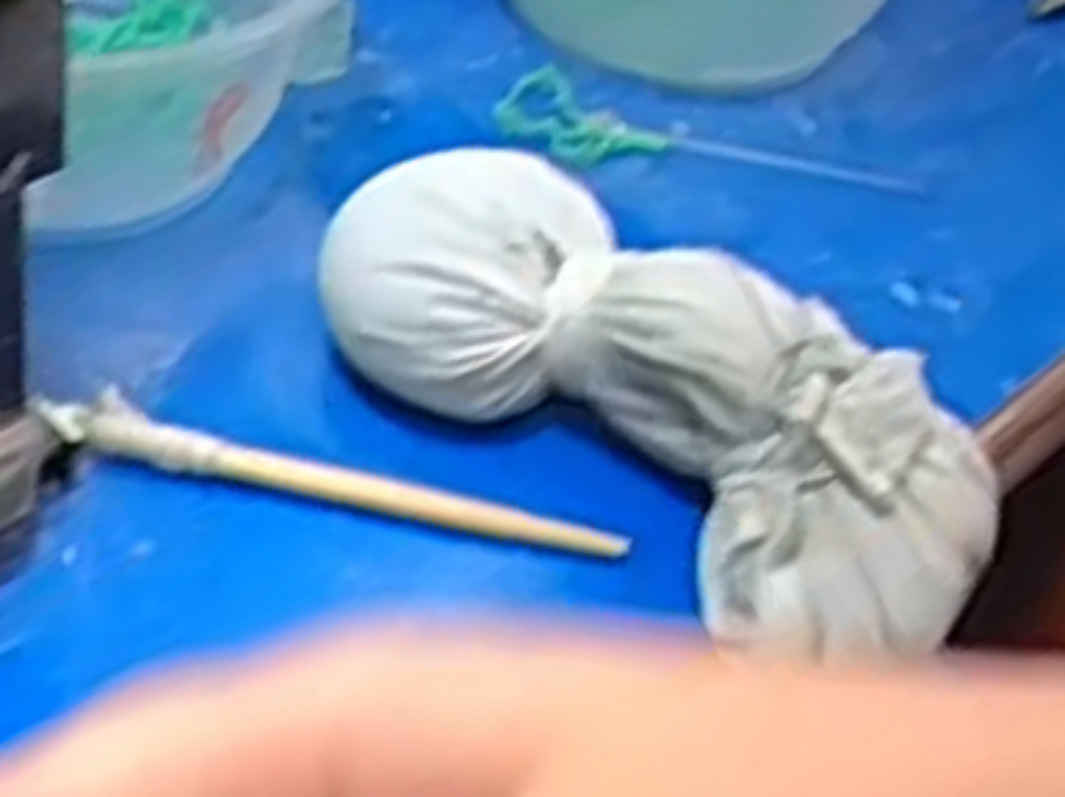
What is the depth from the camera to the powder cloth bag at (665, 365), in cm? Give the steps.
Opposite edges: (327, 228), (977, 583)
Real size across the line of sight ≈ 14.2 cm
Size in the image = √((977 - 327)² + (583 - 228)²) = 741 px
Focal length ≈ 1930 px
Distance from the camera = focal length × real size / size in the image = 1930 × 14.2 / 741 = 37.0 cm
